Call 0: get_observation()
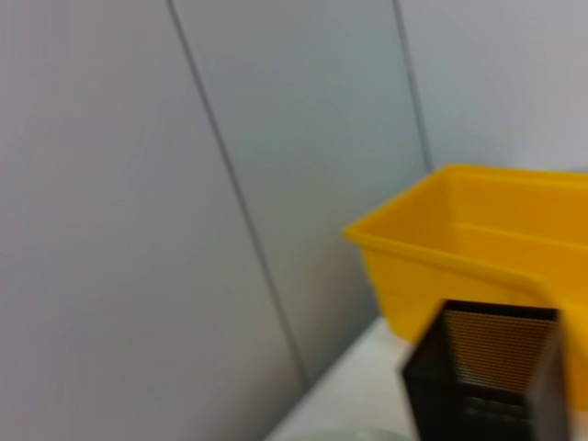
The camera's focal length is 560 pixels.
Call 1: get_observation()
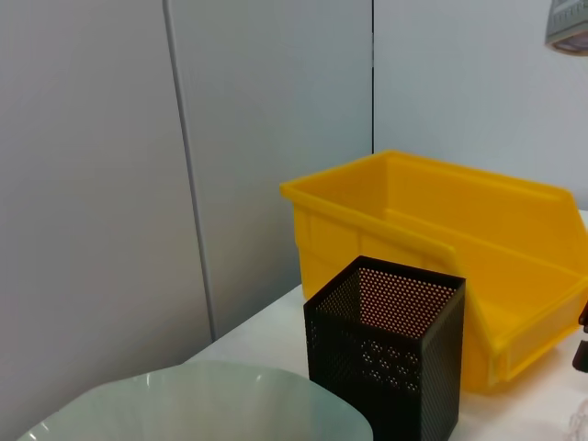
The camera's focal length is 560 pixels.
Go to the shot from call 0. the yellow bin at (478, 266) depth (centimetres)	37.0
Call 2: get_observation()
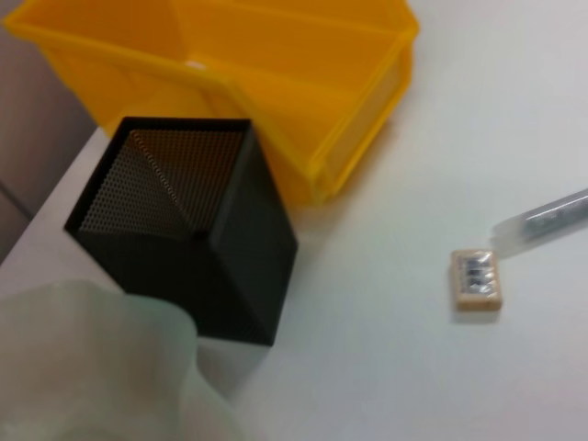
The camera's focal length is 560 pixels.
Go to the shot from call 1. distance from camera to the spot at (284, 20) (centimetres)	56.1
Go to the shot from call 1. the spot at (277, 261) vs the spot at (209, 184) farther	spot at (277, 261)
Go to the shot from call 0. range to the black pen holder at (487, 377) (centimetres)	36.8
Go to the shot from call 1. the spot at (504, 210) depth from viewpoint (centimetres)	45.9
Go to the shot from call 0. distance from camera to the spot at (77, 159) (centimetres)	35.1
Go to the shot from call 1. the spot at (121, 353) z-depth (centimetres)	44.5
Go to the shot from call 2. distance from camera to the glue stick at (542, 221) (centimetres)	31.0
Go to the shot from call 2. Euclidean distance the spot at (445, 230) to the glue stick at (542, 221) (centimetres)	5.2
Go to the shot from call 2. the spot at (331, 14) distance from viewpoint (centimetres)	37.1
